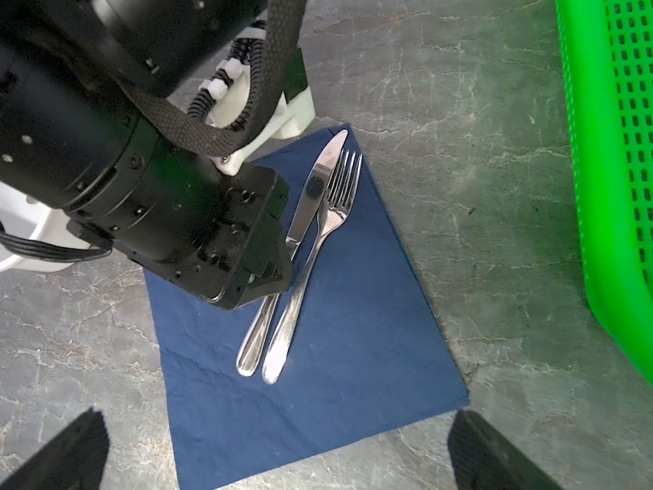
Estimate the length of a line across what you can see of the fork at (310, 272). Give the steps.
Real size ~ 17.1 cm
Edge pixels: (269, 384), (356, 153)
Apparent size = sqrt((356 - 269)**2 + (384 - 153)**2) = 247 px
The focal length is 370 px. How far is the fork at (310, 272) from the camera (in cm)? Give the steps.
Depth = focal length * real size / apparent size = 370 * 17.1 / 247 = 25.6 cm
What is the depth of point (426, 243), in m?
0.26
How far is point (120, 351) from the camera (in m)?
0.30
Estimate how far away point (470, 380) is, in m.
0.23
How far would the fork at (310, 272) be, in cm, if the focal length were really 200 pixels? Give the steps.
Depth = focal length * real size / apparent size = 200 * 17.1 / 247 = 13.8 cm
